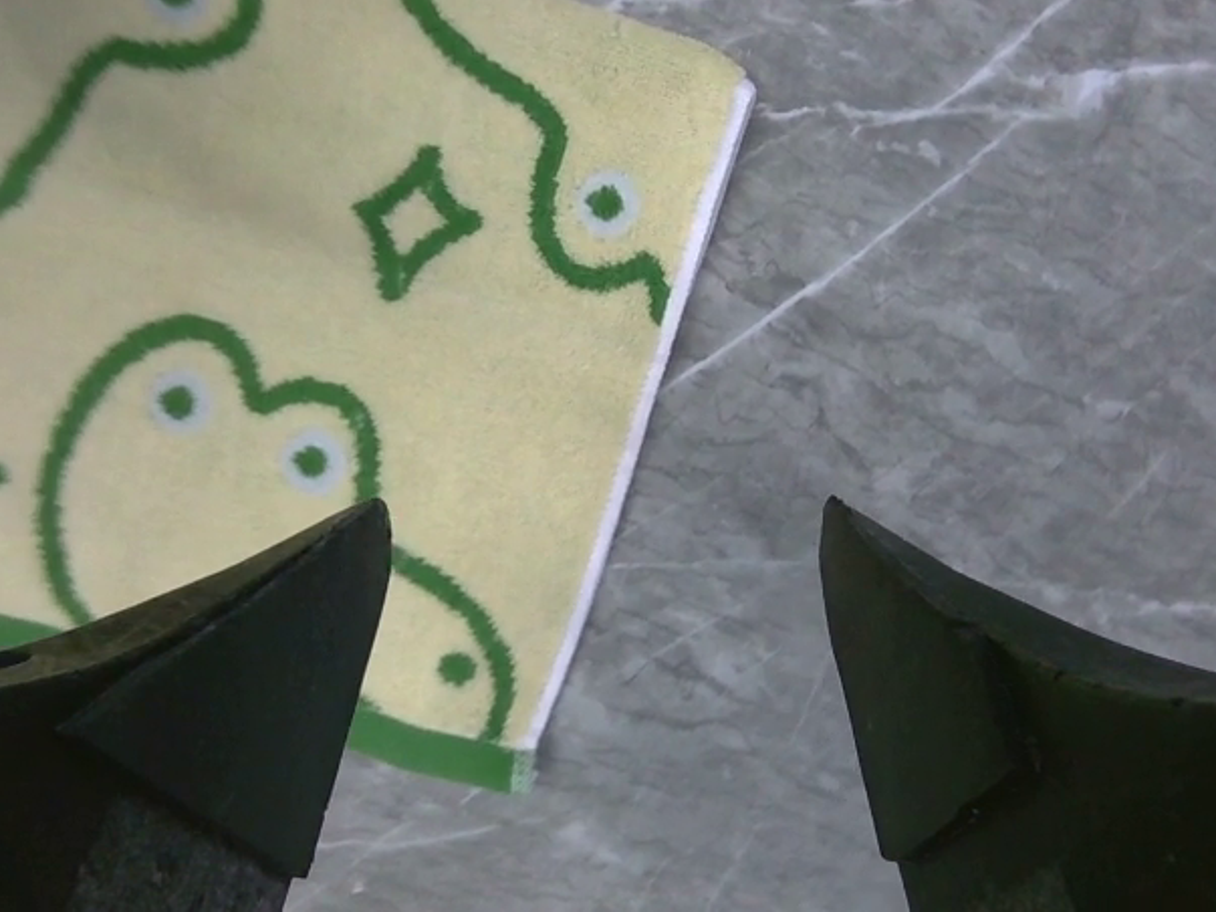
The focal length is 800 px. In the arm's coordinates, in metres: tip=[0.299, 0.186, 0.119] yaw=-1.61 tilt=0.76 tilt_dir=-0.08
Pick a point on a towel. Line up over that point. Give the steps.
Towel: at (337, 224)
Spot straight below the gripper: (601, 443)
Gap right in the image ~ -0.082 m
Gap up in the image ~ 0.069 m
Image right, in the arm's axes = (cos(yaw), sin(yaw)) = (cos(-1.61), sin(-1.61)) = (-0.039, -0.999)
Image up, in the arm's axes = (-sin(yaw), cos(yaw)) = (0.999, -0.039)
Move = gap right * image right + gap up * image up = -0.082 * (-0.039, -0.999) + 0.069 * (0.999, -0.039) = (0.072, 0.079) m
Goal = tip + move = (0.299, 0.186) + (0.072, 0.079) = (0.371, 0.265) m
Distance to move = sqrt(0.072**2 + 0.079**2) = 0.107 m
Already lined up (within 0.02 m)? 0.107 >= 0.02, so no
